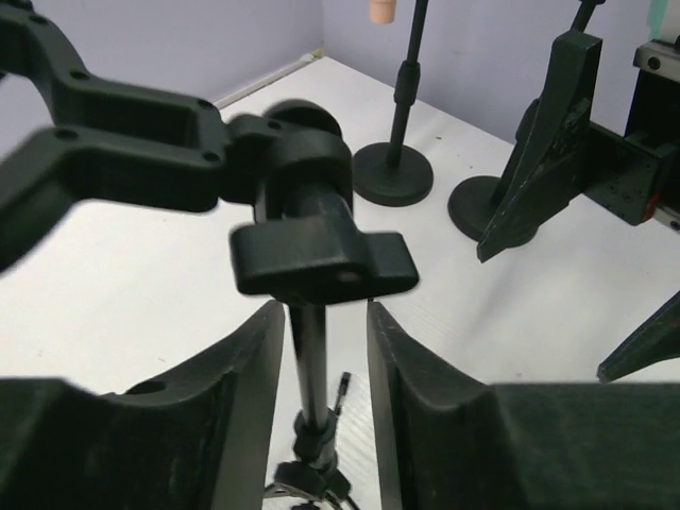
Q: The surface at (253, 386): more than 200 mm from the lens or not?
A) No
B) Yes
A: A) No
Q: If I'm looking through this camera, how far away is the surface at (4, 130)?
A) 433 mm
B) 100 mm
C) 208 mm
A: A) 433 mm
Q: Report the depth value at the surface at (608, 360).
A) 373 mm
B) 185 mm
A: B) 185 mm
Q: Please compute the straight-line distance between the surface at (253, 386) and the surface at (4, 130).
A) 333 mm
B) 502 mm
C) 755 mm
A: B) 502 mm
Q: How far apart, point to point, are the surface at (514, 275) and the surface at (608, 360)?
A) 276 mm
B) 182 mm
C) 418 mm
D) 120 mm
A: A) 276 mm
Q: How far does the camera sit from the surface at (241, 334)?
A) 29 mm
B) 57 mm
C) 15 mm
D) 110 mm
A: D) 110 mm
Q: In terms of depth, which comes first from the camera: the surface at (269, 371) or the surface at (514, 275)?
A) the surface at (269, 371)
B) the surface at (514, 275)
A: A) the surface at (269, 371)
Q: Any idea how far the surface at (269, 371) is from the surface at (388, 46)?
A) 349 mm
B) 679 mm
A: B) 679 mm
